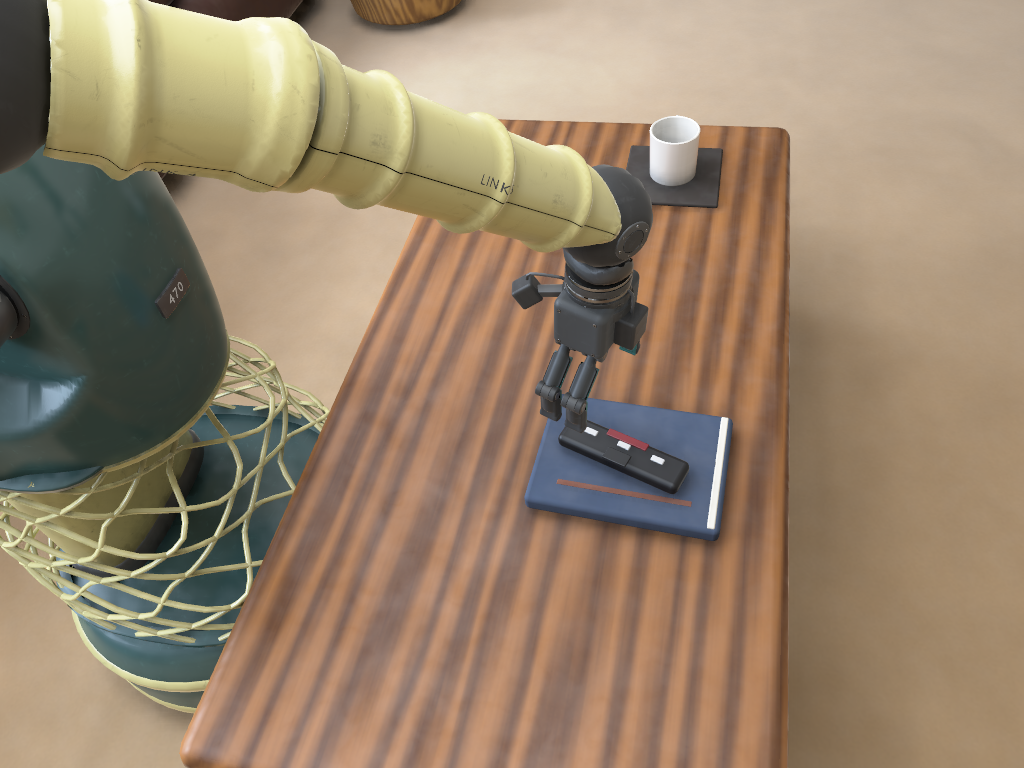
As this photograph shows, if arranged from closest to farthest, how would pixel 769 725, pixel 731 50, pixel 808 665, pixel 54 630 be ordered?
1. pixel 769 725
2. pixel 808 665
3. pixel 54 630
4. pixel 731 50

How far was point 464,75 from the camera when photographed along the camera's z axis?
270.6cm

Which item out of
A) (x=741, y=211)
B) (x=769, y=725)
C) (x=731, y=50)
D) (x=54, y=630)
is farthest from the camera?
(x=731, y=50)

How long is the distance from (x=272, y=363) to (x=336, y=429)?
0.180 m

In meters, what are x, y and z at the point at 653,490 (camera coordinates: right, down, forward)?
(0.188, 0.142, 1.059)

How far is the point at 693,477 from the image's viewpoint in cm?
106.5

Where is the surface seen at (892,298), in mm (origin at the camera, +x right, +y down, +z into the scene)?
(888, -200, 1857)

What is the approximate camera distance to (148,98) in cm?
37.1

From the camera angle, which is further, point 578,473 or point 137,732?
point 137,732

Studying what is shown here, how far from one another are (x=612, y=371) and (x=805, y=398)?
0.667 metres

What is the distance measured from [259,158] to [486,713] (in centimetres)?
72.2

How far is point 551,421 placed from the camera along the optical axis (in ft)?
3.771

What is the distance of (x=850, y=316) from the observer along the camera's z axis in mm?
1836

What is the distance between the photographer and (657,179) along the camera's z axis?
58.86 inches

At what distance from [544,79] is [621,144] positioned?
115.7cm

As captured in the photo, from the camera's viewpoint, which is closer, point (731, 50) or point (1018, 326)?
point (1018, 326)

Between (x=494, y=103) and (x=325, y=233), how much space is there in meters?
0.753

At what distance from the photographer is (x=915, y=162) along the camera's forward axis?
216.2cm

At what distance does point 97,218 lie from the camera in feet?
2.682

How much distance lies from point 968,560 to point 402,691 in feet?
3.517

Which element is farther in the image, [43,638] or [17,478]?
[43,638]

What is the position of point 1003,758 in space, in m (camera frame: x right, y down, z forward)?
(0.759, 0.579, 1.229)

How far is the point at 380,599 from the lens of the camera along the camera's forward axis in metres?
1.031
